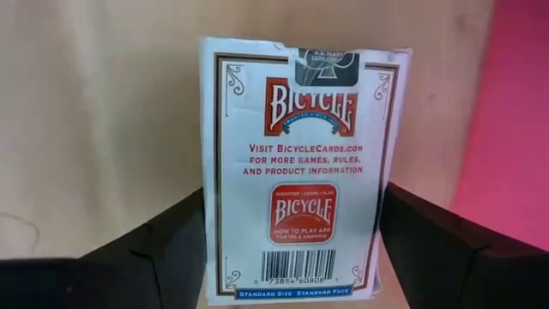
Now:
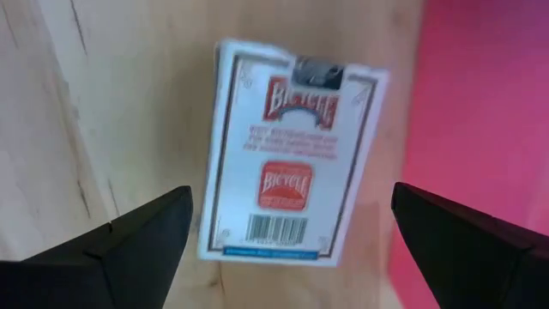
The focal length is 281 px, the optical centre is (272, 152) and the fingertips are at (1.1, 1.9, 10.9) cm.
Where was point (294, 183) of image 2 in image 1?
[315, 209]
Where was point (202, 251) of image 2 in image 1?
[210, 295]
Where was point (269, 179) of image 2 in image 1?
[283, 208]
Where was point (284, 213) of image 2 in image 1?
[306, 245]
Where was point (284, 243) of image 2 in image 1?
[309, 280]
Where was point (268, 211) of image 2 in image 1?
[285, 246]
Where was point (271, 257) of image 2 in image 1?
[295, 296]
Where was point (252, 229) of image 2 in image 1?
[268, 269]
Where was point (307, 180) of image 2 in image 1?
[331, 202]
